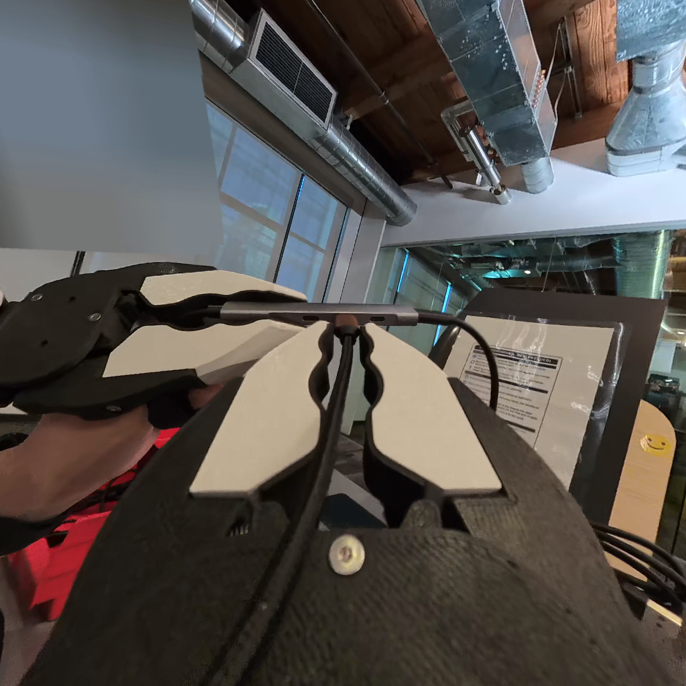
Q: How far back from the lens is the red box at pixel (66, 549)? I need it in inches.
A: It's roughly 10.7 inches from the lens.
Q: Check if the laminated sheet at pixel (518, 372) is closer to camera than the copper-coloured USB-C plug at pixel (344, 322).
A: No
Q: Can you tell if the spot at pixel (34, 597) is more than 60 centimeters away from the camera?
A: No
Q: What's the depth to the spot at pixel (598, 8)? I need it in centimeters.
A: The spot at pixel (598, 8) sits about 184.8 centimeters away.
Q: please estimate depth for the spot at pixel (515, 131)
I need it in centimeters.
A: 204.4 centimeters from the camera.
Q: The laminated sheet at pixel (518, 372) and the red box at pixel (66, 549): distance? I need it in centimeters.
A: Roughly 54.5 centimeters.
